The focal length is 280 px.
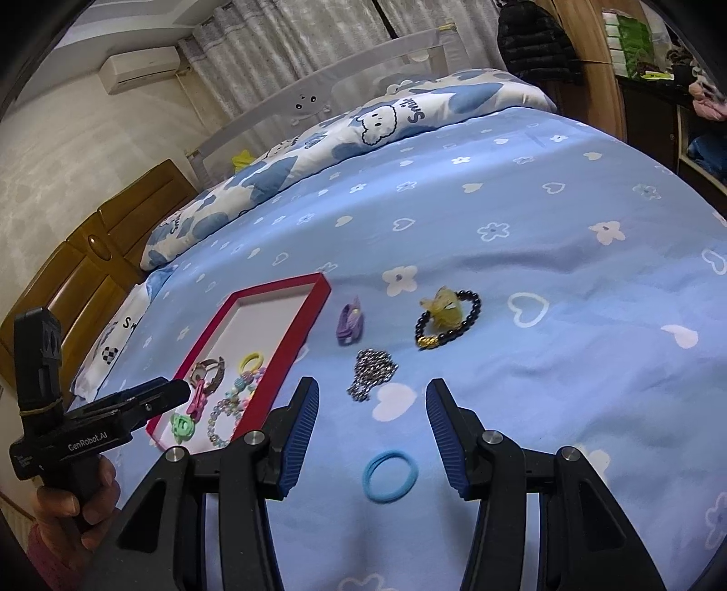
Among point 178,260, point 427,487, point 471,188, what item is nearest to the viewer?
point 427,487

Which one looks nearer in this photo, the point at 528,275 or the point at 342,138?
the point at 528,275

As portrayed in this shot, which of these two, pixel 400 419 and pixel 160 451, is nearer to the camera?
pixel 400 419

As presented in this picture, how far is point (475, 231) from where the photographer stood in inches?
13.00

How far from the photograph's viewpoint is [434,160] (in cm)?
56.9

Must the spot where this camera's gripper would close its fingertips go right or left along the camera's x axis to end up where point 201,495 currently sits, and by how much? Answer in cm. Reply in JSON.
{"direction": "left", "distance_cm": 5.2}

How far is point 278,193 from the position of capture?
97.3 cm

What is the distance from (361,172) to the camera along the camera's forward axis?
702 millimetres

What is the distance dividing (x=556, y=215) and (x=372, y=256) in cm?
25.8

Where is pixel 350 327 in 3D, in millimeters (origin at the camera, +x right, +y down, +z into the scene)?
(-19, 16, 287)

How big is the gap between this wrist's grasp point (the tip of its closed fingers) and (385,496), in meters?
0.09

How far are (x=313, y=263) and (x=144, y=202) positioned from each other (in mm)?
1608

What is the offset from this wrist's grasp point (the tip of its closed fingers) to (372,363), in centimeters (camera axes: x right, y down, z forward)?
(0.2, 1.0, 12.5)

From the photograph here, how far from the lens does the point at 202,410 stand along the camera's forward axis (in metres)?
0.30

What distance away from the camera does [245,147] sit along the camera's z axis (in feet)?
4.79

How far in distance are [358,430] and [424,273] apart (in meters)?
0.18

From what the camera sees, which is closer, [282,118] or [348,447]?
[348,447]

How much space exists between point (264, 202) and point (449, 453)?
3.645 feet

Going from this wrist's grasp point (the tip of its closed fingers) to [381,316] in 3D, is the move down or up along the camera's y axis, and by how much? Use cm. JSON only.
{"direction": "up", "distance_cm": 3.2}

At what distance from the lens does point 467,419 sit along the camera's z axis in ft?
0.28

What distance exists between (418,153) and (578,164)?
17.30 inches

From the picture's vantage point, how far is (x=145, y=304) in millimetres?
860

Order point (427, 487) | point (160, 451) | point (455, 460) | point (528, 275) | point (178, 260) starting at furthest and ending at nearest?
point (178, 260) → point (160, 451) → point (528, 275) → point (427, 487) → point (455, 460)

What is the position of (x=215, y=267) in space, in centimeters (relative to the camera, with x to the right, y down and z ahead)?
(-43.4, -12.5, 70.2)

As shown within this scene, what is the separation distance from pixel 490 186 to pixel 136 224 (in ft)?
5.76

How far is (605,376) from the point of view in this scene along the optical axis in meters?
0.13

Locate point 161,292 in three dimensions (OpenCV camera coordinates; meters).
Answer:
(-0.806, -0.077, 0.874)
